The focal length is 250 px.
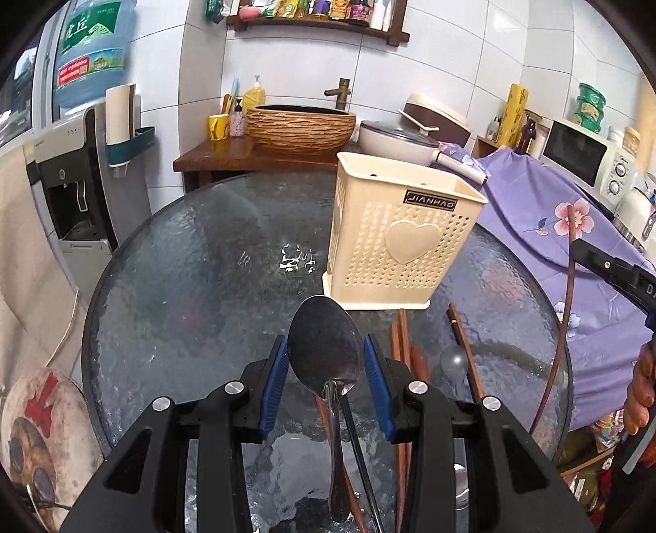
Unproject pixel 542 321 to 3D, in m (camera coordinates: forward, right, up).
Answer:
(0.314, 0.374, -0.079)

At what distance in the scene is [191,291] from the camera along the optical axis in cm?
27.0

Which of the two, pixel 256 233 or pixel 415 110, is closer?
pixel 256 233

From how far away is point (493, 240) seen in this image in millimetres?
501

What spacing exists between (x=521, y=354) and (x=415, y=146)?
64.7 centimetres

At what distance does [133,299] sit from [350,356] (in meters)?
0.28

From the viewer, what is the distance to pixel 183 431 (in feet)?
0.20

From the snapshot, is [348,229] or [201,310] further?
[201,310]

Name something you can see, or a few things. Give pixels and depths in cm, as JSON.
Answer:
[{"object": "spoon", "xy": [326, 349], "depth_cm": 11.6}]

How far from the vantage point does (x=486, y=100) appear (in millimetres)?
861

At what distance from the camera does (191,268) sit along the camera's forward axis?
0.30 m

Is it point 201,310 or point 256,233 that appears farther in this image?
point 256,233

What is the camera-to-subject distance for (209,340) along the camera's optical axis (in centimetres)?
22.7

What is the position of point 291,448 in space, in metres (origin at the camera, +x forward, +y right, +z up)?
(0.165, -0.029, -0.137)

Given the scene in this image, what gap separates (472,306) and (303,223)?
297mm

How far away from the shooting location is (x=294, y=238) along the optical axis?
0.38 m

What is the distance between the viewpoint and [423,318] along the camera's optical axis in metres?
0.29

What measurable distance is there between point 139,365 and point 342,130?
0.79 m
